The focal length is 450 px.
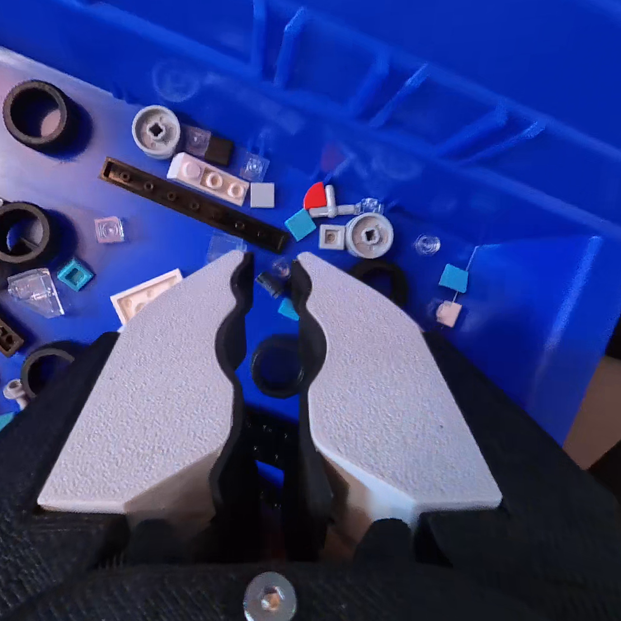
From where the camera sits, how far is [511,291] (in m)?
0.139

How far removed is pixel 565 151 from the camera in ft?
0.288

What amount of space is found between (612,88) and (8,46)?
157 millimetres

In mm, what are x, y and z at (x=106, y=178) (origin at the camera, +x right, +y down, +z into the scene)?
(-66, -43, 137)

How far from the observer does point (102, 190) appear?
0.141m

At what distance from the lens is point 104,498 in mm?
63

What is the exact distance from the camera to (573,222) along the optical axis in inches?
4.51

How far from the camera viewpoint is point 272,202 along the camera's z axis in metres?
0.145

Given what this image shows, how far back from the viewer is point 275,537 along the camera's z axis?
0.526 ft

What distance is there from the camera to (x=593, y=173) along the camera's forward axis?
0.303ft

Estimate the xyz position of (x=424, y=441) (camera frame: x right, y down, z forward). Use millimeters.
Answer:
(18, 20, 74)

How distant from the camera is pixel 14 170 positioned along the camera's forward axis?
136 mm

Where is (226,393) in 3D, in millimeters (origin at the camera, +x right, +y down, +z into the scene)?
(-16, 14, 80)
